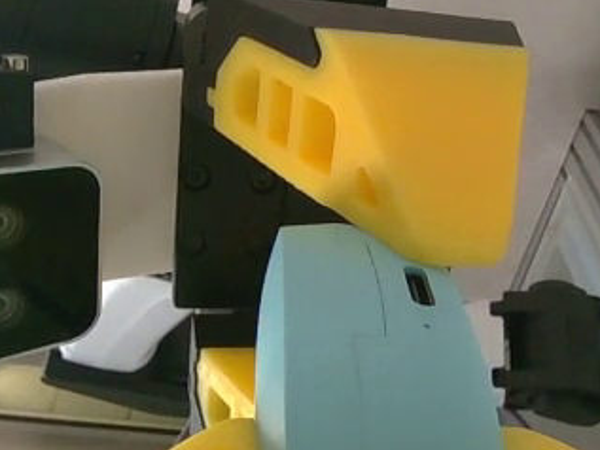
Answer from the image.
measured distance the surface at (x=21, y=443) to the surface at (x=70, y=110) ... 339.9 centimeters.
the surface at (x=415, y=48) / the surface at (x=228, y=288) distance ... 9.3 centimeters.
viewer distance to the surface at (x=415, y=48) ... 10.2 centimeters.
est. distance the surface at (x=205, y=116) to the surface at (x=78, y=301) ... 4.8 centimeters.
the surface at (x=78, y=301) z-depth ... 16.5 centimeters.
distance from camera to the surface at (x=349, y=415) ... 7.9 centimeters.
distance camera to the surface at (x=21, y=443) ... 325.2 centimeters.
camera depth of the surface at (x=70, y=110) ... 16.9 centimeters.
